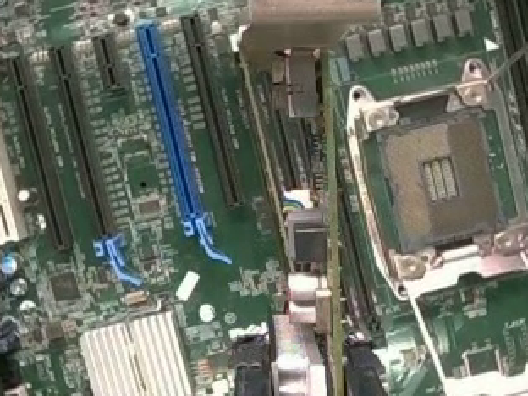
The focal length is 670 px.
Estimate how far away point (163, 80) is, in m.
0.303
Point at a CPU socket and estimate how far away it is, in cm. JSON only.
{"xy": [432, 154], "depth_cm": 31.1}
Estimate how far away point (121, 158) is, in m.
0.308
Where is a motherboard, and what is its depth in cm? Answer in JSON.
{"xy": [132, 181], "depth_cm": 30.8}
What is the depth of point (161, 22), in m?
0.306
